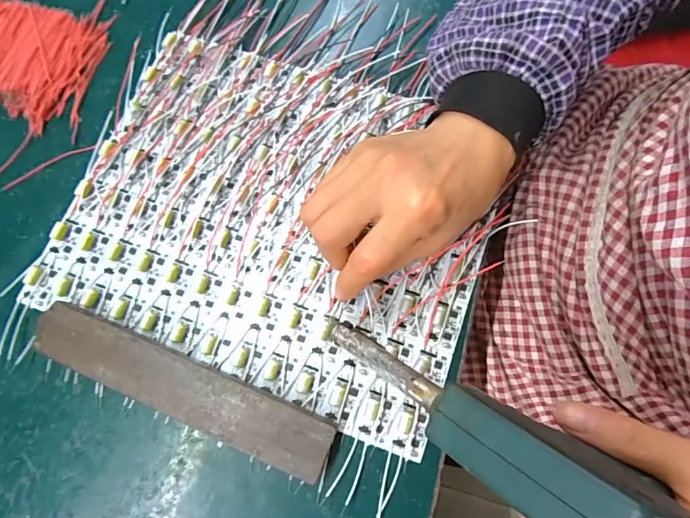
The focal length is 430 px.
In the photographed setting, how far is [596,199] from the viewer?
0.33m

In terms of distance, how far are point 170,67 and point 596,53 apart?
0.31m

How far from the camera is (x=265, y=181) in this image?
31.1 centimetres

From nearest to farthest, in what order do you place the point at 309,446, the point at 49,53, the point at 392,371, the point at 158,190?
the point at 392,371, the point at 309,446, the point at 158,190, the point at 49,53

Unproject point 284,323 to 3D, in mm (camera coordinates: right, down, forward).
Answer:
(-40, 43, 282)

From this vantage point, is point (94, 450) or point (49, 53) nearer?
point (94, 450)

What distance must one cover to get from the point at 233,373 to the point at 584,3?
1.044 feet

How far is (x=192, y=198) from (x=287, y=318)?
115 mm

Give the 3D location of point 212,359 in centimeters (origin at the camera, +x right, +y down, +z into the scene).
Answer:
(-8.7, 6.6, 27.5)

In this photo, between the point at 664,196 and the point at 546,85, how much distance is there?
0.09m

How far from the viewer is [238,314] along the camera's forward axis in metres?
0.28

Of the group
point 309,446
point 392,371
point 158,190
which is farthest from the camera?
point 158,190

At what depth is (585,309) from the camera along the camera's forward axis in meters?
0.32

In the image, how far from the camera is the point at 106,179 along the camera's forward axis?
12.44 inches

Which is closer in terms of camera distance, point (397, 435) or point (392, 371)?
point (392, 371)

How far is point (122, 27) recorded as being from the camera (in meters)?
0.36

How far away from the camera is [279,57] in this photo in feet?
1.11

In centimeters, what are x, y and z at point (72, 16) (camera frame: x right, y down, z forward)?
(-23.0, -20.4, 35.9)

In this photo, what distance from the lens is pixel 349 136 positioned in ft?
1.03

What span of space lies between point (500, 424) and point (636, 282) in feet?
0.65

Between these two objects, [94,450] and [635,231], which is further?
[635,231]

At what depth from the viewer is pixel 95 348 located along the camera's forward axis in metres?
0.26

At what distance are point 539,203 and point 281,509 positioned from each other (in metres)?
0.29
